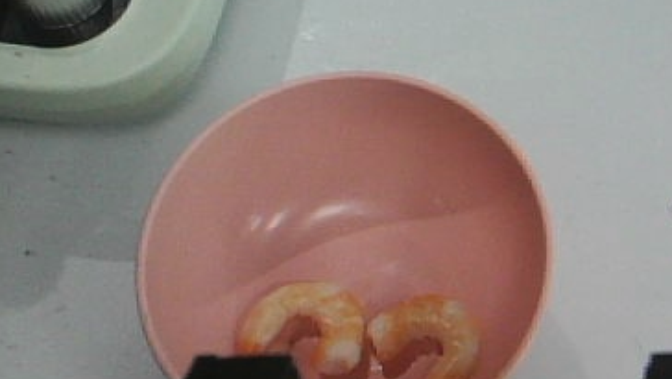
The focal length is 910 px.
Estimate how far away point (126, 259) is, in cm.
36.0
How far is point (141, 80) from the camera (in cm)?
33.3
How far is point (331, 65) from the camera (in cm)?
40.1
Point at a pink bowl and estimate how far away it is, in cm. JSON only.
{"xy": [370, 183], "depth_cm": 35.3}
